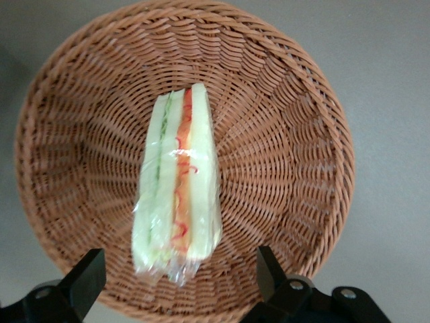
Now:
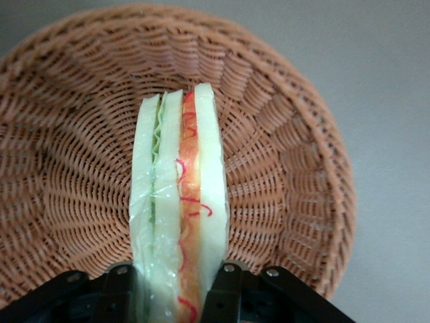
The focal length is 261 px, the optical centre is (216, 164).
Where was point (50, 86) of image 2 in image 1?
[80, 85]
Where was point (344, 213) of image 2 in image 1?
[343, 149]
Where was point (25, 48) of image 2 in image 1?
[59, 55]
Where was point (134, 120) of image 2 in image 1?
[152, 103]
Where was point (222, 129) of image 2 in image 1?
[227, 99]
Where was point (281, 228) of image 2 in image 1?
[293, 178]
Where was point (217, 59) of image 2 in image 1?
[214, 37]
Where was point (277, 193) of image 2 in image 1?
[284, 147]
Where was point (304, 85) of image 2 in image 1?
[289, 45]
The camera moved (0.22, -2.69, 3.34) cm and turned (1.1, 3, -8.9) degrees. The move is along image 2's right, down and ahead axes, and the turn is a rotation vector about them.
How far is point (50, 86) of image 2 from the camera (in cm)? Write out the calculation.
In image 1: (80, 85)
Lens distortion: small
Without the rotation = (80, 85) rotated by (-1.1, -3, 8.9) degrees = (77, 67)
Disparity in x = 77 - 50 = 27 px
Pixels from centre = 77 - 216 = -139 px
Depth = (focal length · move right - pixels from centre · move ahead) / disparity = (261 · 0.22 - (-139) · 3.34) / 27 = (57.42 - (-464.26)) / 27 = 521.68 / 27 = 19.3 cm
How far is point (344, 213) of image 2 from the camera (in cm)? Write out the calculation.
In image 1: (343, 149)
Lens distortion: small
Without the rotation = (343, 149) rotated by (-1.1, -3, 8.9) degrees = (327, 173)
Disparity in y = 173 - 213 = -40 px
Pixels from centre = 173 - 164 = 9 px
Depth = (focal length · move down - pixels from centre · move ahead) / disparity = (261 · (-2.69) - 9 · 3.34) / (-40) = (-702.09 - 30.06) / (-40) = -732.15 / (-40) = 18.3 cm
